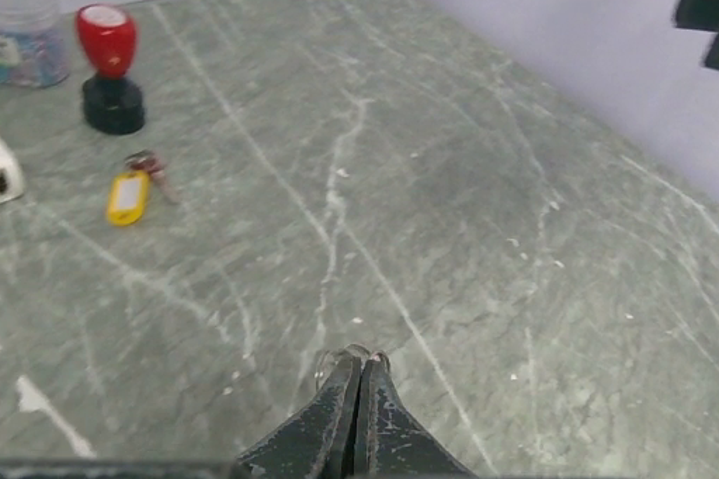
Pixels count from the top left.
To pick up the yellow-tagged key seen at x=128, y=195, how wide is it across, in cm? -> About 2.3 cm.
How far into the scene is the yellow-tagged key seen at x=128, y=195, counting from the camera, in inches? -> About 13.6 in.
